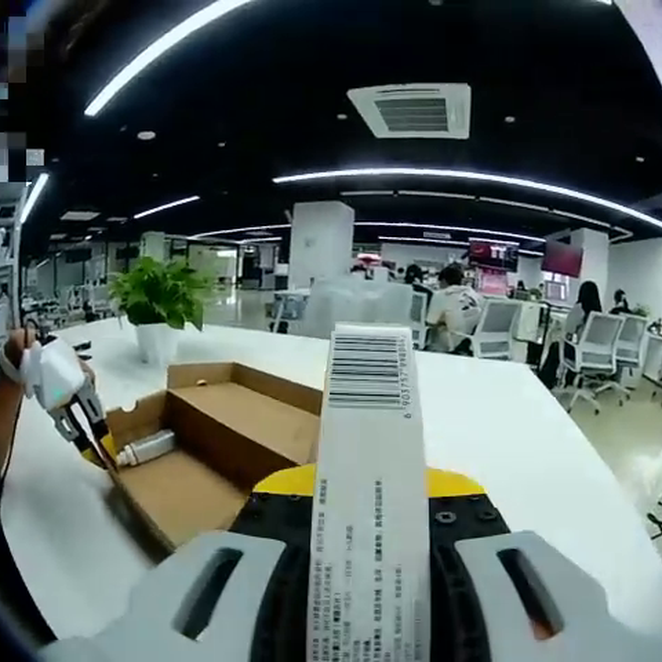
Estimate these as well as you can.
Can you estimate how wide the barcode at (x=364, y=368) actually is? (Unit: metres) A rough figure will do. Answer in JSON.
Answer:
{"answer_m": 0.02}
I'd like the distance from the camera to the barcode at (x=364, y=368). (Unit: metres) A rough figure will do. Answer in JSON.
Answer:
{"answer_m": 0.09}
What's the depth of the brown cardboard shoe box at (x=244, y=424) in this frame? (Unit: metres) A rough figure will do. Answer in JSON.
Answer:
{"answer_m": 0.34}
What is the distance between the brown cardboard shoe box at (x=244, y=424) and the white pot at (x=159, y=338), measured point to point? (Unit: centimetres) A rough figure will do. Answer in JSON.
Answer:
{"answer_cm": 60}
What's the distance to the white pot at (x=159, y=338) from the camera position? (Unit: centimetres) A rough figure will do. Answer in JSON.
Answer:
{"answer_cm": 73}
